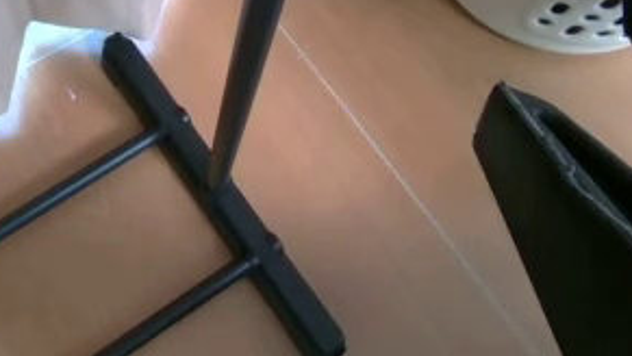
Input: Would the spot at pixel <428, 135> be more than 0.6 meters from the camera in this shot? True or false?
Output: True
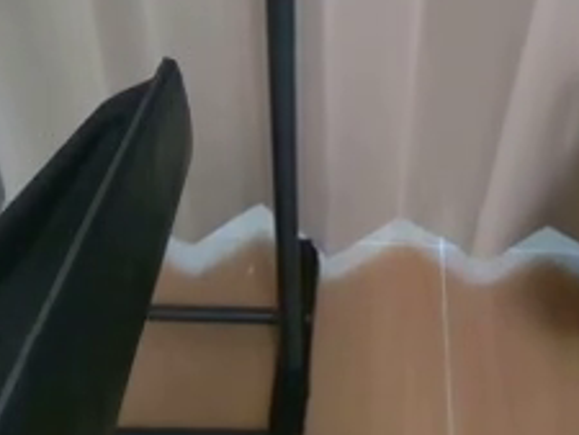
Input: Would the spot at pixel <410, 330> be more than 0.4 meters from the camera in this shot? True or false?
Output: True
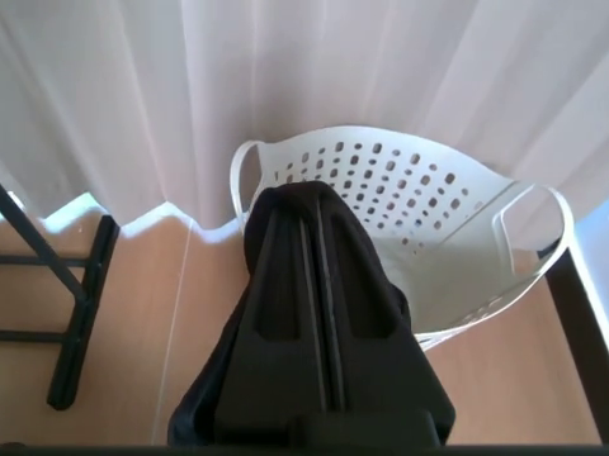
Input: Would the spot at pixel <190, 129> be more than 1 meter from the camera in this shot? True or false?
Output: False
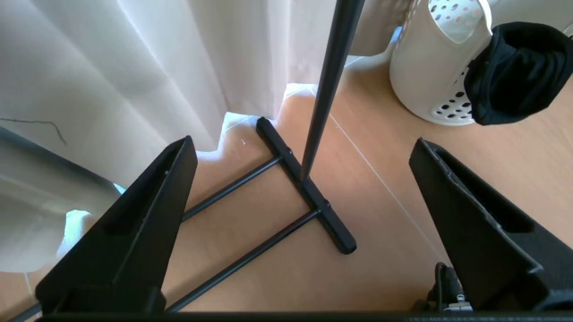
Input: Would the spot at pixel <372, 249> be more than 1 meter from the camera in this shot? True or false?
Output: False
